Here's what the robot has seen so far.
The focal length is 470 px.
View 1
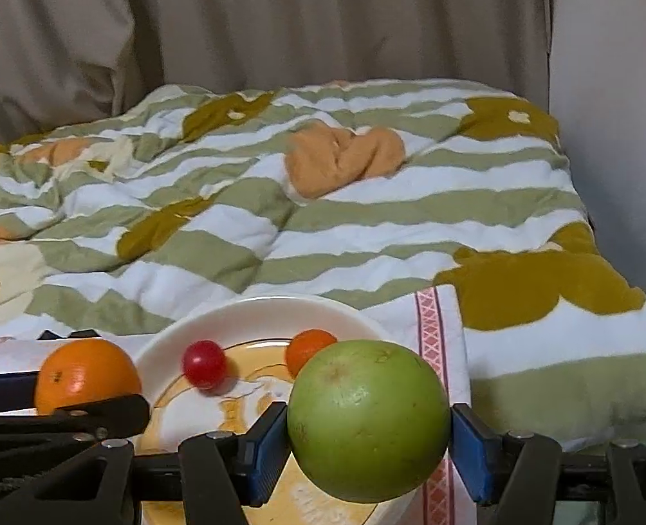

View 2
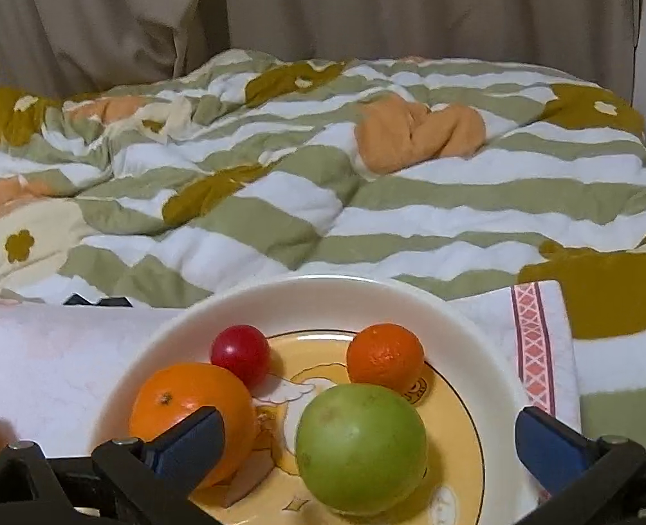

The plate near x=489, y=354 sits 19.6 centimetres from the camera.
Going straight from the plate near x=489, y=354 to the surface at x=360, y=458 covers 7.6 centimetres.
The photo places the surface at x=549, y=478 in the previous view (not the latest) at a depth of 7.1 centimetres.
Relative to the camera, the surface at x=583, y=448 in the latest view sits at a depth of 8.8 centimetres.
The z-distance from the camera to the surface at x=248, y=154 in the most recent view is 82.3 centimetres.
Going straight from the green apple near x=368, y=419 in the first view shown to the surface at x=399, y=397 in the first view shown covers 0.9 centimetres.
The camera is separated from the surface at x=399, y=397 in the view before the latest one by 11.3 centimetres.
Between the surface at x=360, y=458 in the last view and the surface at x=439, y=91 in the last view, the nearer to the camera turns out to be the surface at x=360, y=458 in the last view.
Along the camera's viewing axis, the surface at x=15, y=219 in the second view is 77.1 centimetres out.
